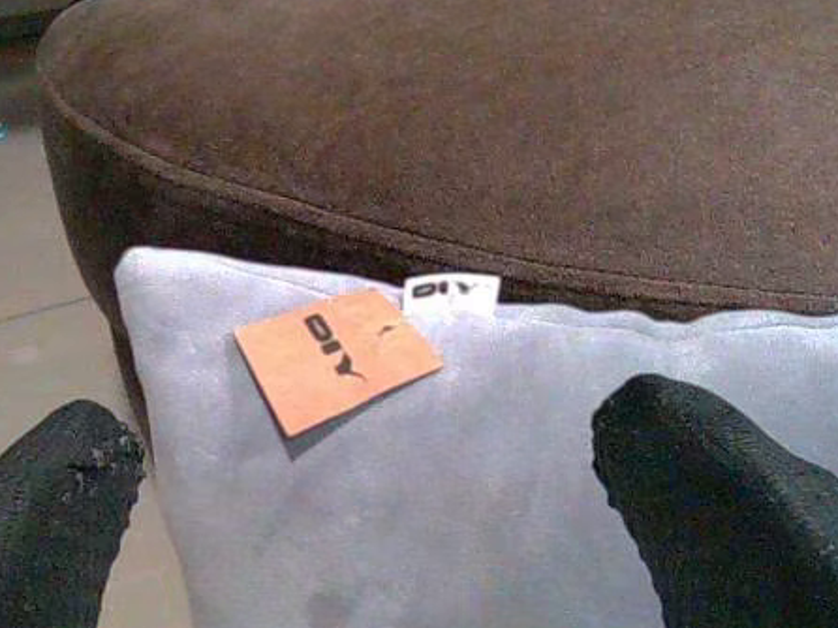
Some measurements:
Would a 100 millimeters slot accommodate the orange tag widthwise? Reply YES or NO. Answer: YES
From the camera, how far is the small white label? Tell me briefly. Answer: 247 millimeters from the camera.
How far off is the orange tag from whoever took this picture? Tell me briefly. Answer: About 237 millimeters from the camera.
